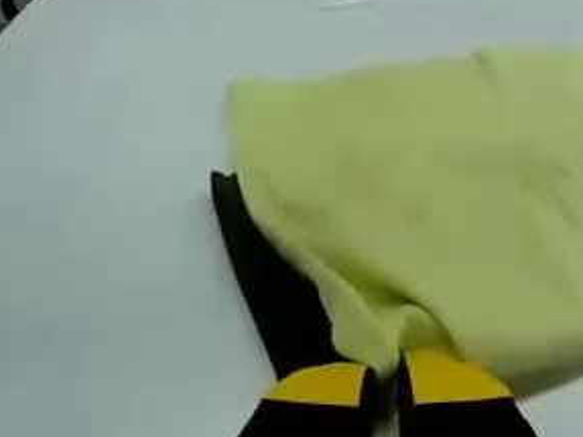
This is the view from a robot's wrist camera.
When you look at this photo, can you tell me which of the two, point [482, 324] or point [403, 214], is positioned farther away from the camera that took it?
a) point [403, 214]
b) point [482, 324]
a
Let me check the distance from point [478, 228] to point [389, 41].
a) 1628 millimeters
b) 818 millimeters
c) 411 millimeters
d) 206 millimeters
d
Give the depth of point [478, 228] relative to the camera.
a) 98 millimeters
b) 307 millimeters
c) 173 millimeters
c
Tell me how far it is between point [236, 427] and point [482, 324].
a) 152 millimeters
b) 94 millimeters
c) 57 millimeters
b
